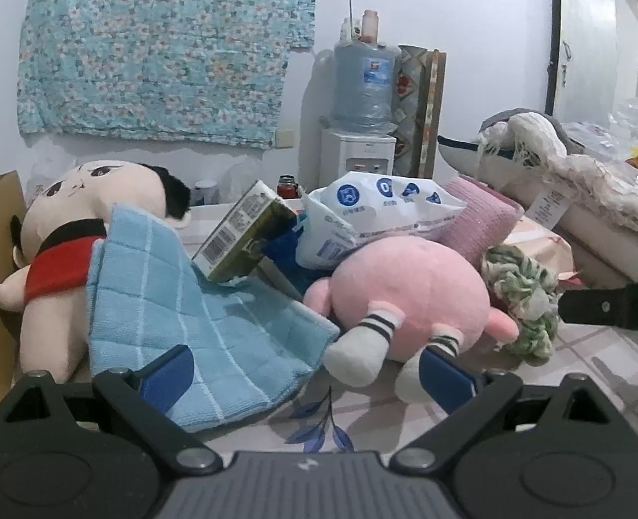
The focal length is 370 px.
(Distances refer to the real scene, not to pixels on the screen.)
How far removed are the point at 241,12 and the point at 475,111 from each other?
1335 millimetres

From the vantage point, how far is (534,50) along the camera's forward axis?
5.686 feet

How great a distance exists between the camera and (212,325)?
22.6 centimetres

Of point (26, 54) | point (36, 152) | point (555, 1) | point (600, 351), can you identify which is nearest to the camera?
point (600, 351)

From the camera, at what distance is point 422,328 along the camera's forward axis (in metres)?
0.19

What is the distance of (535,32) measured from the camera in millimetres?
1679

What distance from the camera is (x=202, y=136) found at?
1571 mm

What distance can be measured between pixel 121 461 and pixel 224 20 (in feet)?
5.68

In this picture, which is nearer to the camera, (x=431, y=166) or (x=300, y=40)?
(x=300, y=40)

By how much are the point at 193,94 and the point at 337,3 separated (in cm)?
79.9

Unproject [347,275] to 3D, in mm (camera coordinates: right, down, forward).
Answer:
(16, 9, 211)

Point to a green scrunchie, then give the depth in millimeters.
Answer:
[523,297], 220 millimeters

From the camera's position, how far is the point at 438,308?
0.623 ft

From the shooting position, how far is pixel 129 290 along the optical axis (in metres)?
0.18

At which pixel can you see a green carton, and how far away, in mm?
[249,232], 244 mm

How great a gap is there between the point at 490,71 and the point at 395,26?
0.63 meters

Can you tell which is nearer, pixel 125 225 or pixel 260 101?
pixel 125 225

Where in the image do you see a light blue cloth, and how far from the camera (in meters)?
(199, 316), 0.224 meters

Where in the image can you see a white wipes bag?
(367,217)

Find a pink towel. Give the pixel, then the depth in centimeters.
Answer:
(477,221), 26.6 centimeters

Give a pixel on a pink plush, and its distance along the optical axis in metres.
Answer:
[408,301], 0.192 metres

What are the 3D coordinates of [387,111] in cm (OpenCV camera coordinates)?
(30.5, -64.8, 152.1)

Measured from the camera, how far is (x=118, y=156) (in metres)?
1.50
